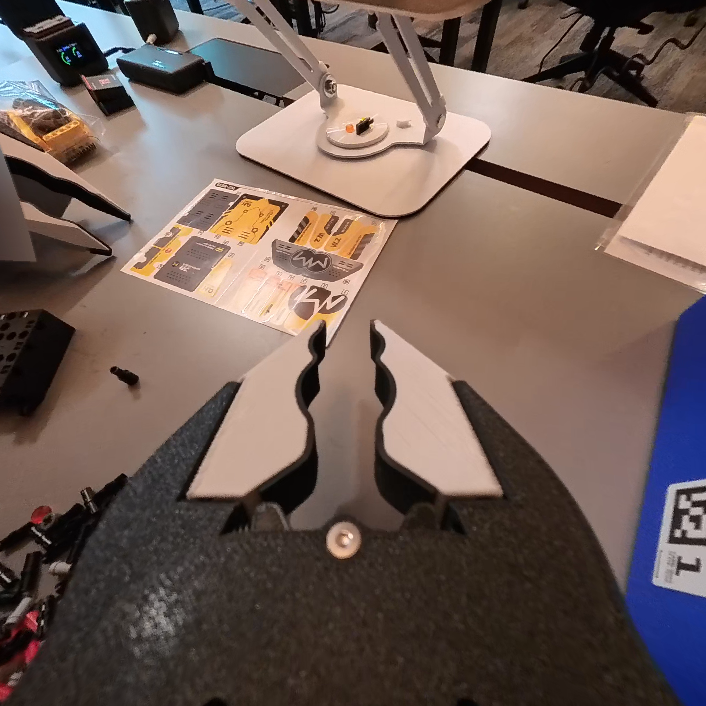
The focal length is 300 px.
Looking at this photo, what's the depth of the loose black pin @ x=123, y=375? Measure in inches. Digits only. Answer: 7.2
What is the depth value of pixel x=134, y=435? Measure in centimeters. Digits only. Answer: 17.4
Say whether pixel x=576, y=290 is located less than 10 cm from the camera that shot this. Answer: nope
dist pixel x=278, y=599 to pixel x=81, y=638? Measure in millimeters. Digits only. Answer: 30
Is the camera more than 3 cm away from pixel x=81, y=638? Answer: yep
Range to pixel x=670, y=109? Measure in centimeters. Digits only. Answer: 149.3
